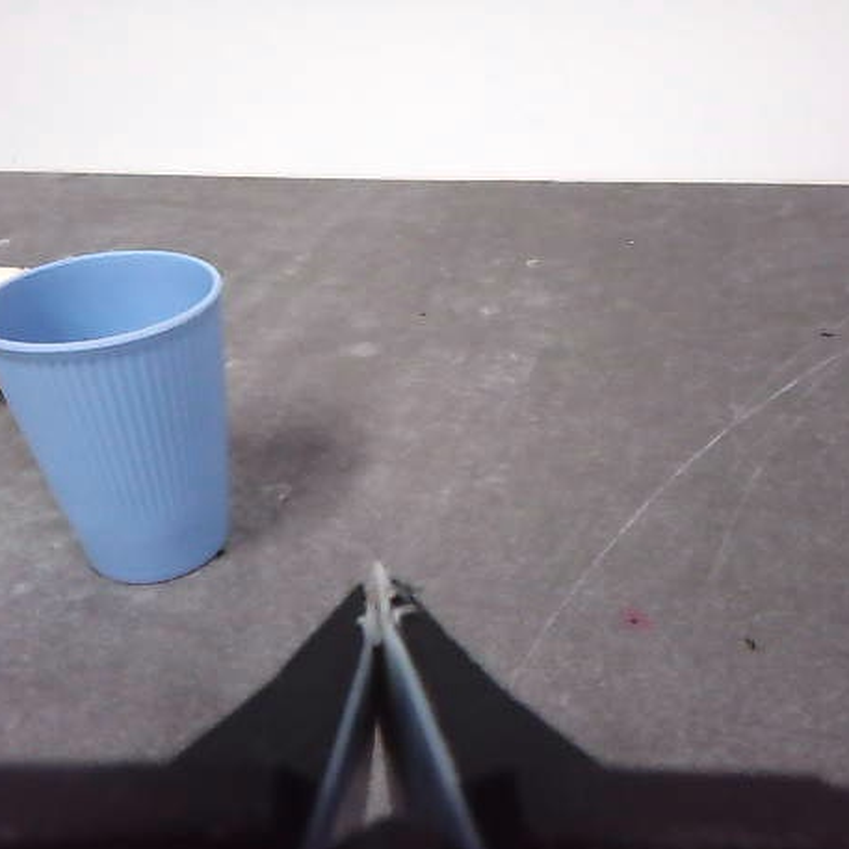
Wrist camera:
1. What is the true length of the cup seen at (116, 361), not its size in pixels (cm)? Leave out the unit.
12.1
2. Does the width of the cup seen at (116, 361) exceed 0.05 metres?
yes
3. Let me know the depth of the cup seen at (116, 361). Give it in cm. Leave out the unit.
25.8
